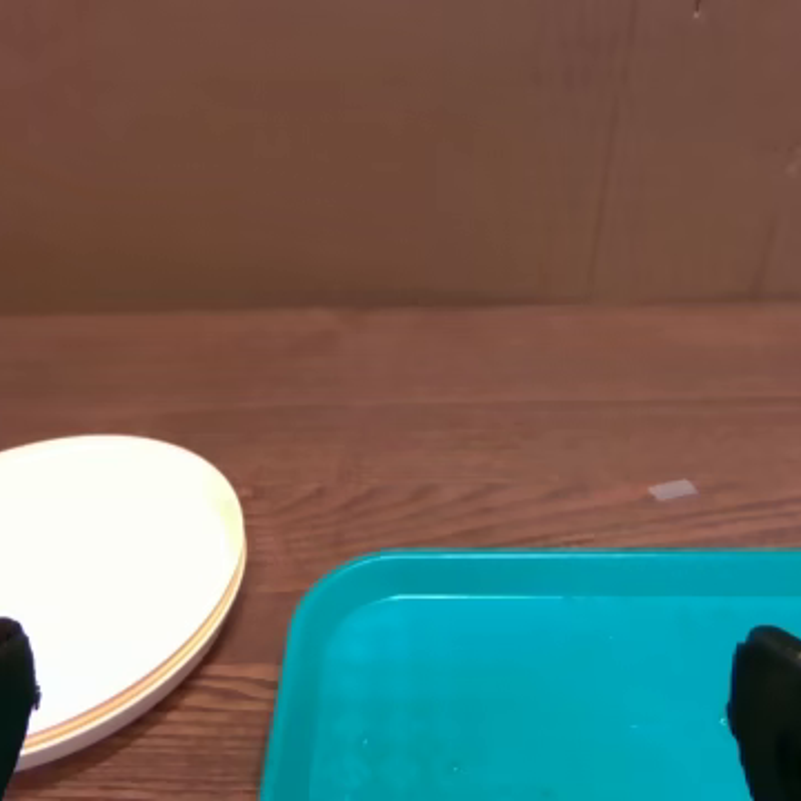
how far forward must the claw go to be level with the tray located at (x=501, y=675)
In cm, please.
14.1 cm or so.
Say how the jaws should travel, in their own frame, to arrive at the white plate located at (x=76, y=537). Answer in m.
You'd move 0.155 m to the left, 0.149 m down and 0.226 m forward.
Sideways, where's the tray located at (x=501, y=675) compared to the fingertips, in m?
Should be 0.047 m to the right.
